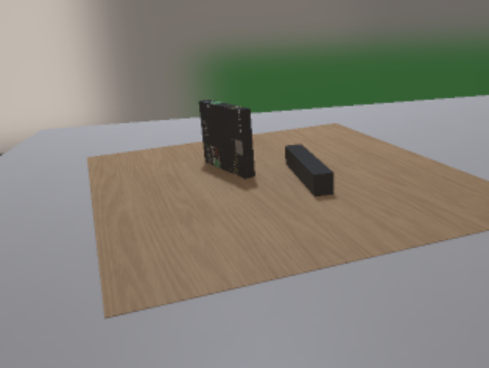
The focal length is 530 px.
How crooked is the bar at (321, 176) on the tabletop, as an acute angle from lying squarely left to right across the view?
about 81 degrees
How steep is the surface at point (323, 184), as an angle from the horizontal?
about 90 degrees
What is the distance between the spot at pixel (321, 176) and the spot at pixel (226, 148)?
about 6.0 inches
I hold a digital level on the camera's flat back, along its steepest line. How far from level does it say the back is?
about 72 degrees
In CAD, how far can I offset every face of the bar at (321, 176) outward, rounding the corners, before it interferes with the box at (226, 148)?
about 1.8 inches
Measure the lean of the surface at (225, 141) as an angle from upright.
about 0 degrees
